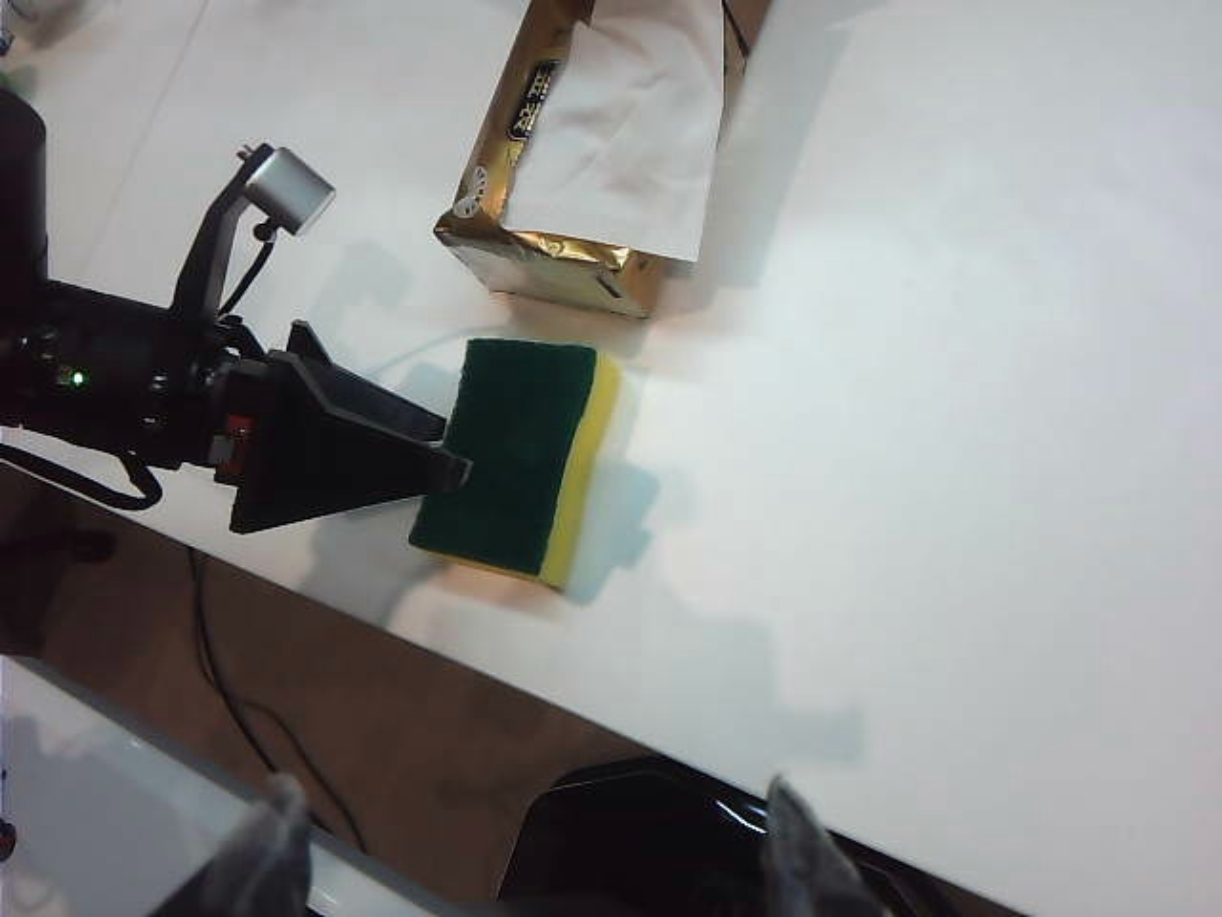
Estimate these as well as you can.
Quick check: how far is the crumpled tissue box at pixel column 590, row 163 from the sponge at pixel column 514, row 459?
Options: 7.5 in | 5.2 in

5.2 in

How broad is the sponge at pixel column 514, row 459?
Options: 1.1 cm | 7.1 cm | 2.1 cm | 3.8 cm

7.1 cm

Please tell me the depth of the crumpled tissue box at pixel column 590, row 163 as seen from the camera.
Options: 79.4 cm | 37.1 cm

37.1 cm

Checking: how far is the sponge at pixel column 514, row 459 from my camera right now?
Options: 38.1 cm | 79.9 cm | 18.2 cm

38.1 cm

